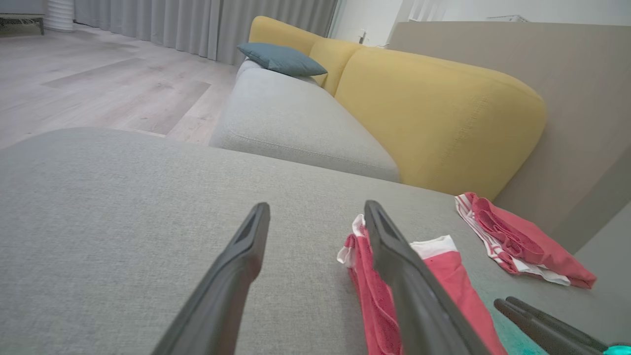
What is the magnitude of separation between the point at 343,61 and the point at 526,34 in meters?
1.013

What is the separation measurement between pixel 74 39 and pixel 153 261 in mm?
3146

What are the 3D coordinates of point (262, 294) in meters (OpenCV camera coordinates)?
(-0.046, 0.092, 0.207)

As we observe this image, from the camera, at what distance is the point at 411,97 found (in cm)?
84.1

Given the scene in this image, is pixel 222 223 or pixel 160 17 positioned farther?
pixel 160 17

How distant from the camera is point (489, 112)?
0.615 metres

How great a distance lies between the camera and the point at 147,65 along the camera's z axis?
2.027 metres

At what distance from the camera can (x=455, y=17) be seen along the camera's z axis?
149.7cm

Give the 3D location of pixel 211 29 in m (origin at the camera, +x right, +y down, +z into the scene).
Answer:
(-1.340, -2.043, 3.022)

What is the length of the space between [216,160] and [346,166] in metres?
0.384

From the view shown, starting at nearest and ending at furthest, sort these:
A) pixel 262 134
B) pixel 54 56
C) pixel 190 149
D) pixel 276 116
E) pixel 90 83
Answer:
pixel 190 149
pixel 262 134
pixel 276 116
pixel 90 83
pixel 54 56

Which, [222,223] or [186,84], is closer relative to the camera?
[222,223]

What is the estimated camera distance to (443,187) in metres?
0.725

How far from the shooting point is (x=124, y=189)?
0.263 metres

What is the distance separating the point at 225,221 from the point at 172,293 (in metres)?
0.091

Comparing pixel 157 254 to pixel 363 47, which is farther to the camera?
pixel 363 47

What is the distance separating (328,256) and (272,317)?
91 mm

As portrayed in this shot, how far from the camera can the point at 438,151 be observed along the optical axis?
69.8 centimetres

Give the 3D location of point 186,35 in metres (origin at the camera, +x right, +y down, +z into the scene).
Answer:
(-1.660, -1.964, 3.006)

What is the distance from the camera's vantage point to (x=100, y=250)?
0.639ft

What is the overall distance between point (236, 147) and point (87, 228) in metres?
0.405

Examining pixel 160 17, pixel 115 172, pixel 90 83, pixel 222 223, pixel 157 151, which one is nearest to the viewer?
pixel 222 223

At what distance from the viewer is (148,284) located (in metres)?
0.185
